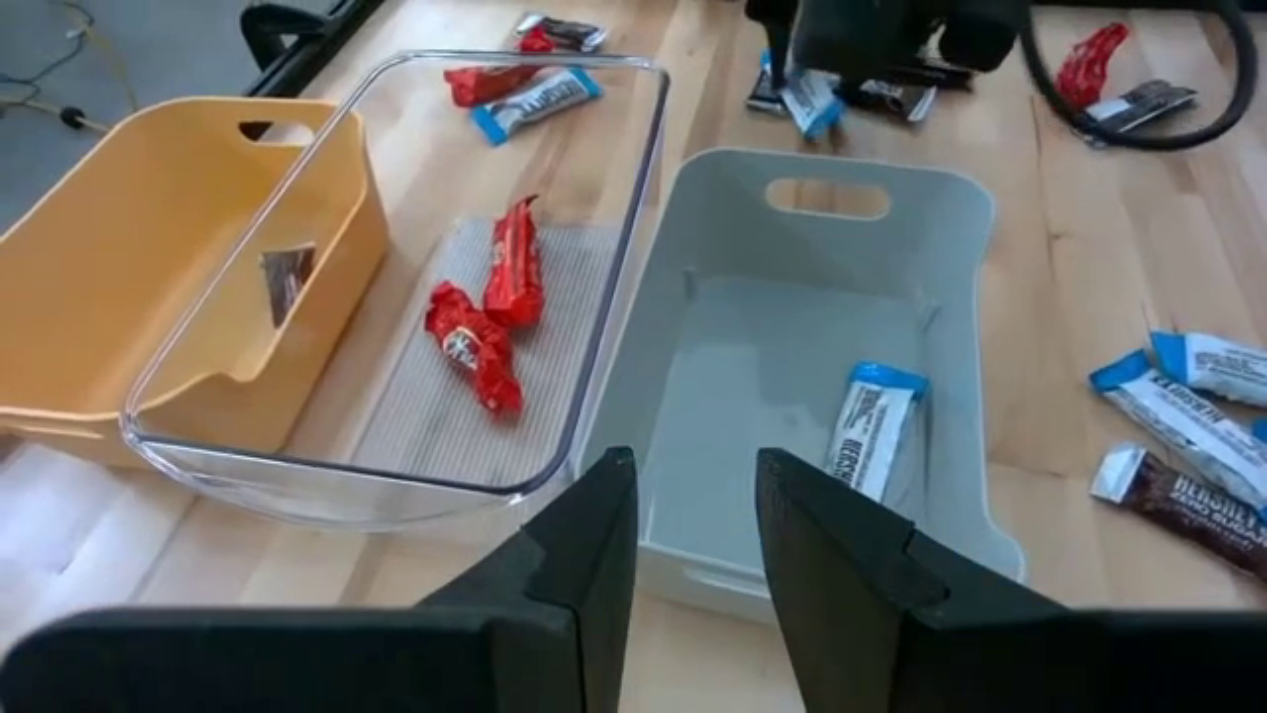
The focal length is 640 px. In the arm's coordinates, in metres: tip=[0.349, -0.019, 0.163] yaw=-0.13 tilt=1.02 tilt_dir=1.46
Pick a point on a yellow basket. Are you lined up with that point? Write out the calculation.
Yellow basket: pixel (115, 250)
Going straight down, the gripper lands at: (686, 688)
Error right in the image ≈ -0.299 m
Error up in the image ≈ 0.209 m
Image right, in the arm's axes = (cos(yaw), sin(yaw)) = (cos(-0.13), sin(-0.13)) = (0.992, -0.130)
Image up, in the arm's axes = (-sin(yaw), cos(yaw)) = (0.130, 0.992)
Move = error right × image right + error up × image up = -0.299 × (0.992, -0.130) + 0.209 × (0.130, 0.992) = (-0.269, 0.246) m
Goal = tip + move = (0.349, -0.019) + (-0.269, 0.246) = (0.080, 0.227) m
Distance to move = √((-0.269)² + 0.246²) = 0.365 m
Lined up (within 0.02 m)? 0.365 ≥ 0.02, so no
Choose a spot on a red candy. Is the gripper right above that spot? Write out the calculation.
Red candy: pixel (472, 339)
Going straight down, the gripper lands at: (686, 688)
Error right in the image ≈ -0.097 m
Error up in the image ≈ 0.151 m
Image right, in the arm's axes = (cos(yaw), sin(yaw)) = (cos(-0.13), sin(-0.13)) = (0.992, -0.130)
Image up, in the arm's axes = (-sin(yaw), cos(yaw)) = (0.130, 0.992)
Move = error right × image right + error up × image up = -0.097 × (0.992, -0.130) + 0.151 × (0.130, 0.992) = (-0.077, 0.162) m
Goal = tip + move = (0.349, -0.019) + (-0.077, 0.162) = (0.272, 0.143) m
Distance to move = √((-0.077)² + 0.162²) = 0.179 m
Lined up (within 0.02 m)? 0.179 ≥ 0.02, so no
